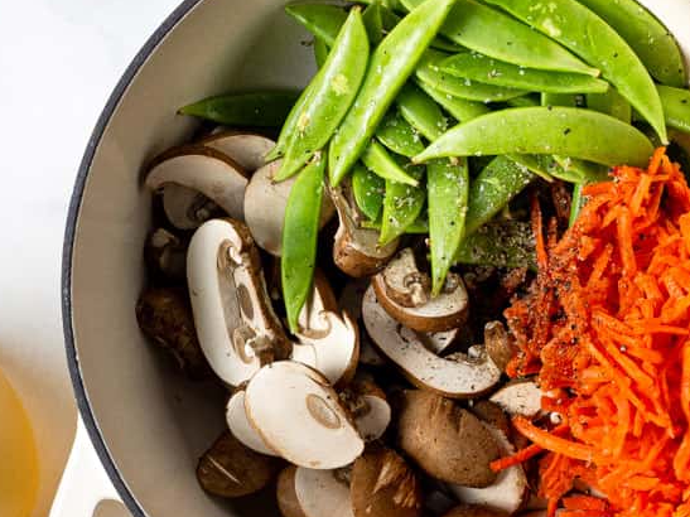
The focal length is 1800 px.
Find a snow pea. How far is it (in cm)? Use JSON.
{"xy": [543, 136], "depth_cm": 62.7}
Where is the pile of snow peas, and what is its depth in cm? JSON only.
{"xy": [467, 102], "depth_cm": 63.5}
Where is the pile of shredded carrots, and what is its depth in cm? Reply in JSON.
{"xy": [655, 358], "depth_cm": 61.0}
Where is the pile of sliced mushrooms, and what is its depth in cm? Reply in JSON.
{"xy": [351, 389], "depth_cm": 66.6}
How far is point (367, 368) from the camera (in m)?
0.683
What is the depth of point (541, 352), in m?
0.634
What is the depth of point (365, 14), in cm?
64.3
